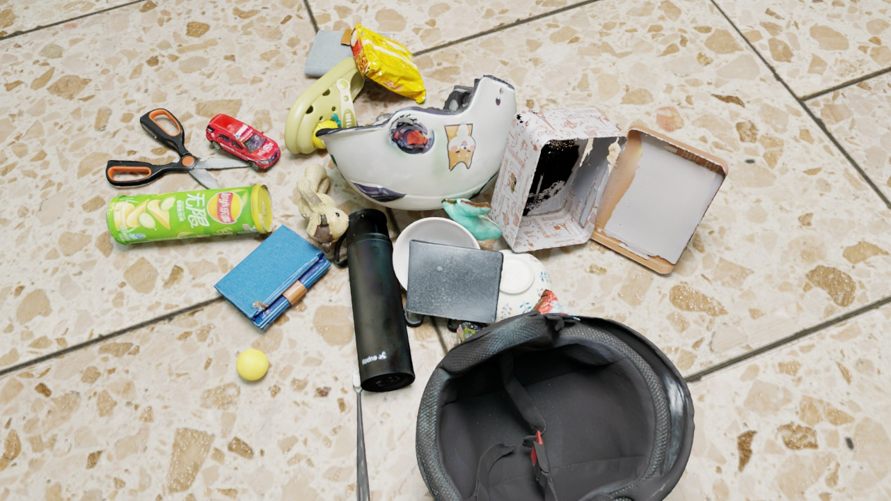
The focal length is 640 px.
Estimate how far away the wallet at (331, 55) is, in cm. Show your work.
Edge pixels: (307, 55), (353, 55)
True size ≈ 7.7 cm
Size in pixels = 353 − 307 = 46 px
Depth = focal length × true size ÷ size in pixels = 640 × 7.7 ÷ 46 = 107.1 cm
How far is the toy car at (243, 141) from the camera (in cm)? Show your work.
Edge pixels: (209, 122), (277, 160)
True size ≈ 12.1 cm
Size in pixels = √((277 − 209)² + (160 − 122)²) = 78 px
Depth = focal length × true size ÷ size in pixels = 640 × 12.1 ÷ 78 = 99.3 cm
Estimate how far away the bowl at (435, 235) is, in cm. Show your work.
Edge pixels: (394, 273), (469, 231)
True size ≈ 11.3 cm
Size in pixels = √((469 − 394)² + (273 − 231)²) = 86 px
Depth = focal length × true size ÷ size in pixels = 640 × 11.3 ÷ 86 = 84.1 cm
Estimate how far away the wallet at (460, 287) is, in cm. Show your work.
Edge pixels: (407, 282), (500, 282)
True size ≈ 11.7 cm
Size in pixels = 500 − 407 = 93 px
Depth = focal length × true size ÷ size in pixels = 640 × 11.7 ÷ 93 = 80.5 cm
